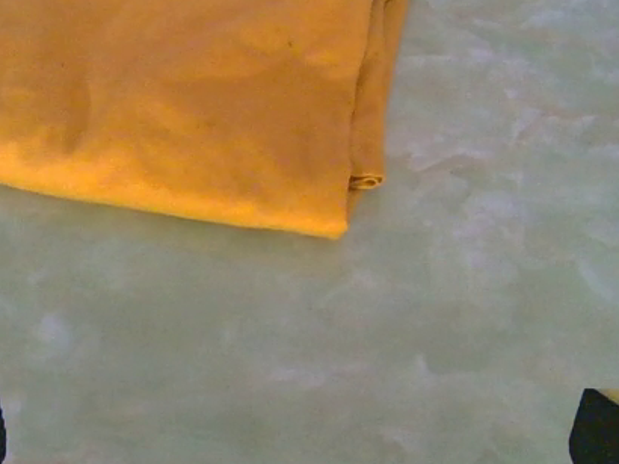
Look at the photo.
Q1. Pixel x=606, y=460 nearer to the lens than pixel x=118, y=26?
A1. Yes

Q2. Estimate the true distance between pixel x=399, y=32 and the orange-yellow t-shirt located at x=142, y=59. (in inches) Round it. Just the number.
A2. 5

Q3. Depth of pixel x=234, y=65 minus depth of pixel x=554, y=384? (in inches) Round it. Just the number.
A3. 2

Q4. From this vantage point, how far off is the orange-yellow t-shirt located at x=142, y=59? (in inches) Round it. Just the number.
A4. 9

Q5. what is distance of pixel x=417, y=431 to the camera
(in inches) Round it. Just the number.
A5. 7

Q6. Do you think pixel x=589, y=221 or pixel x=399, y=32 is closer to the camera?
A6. pixel x=589, y=221

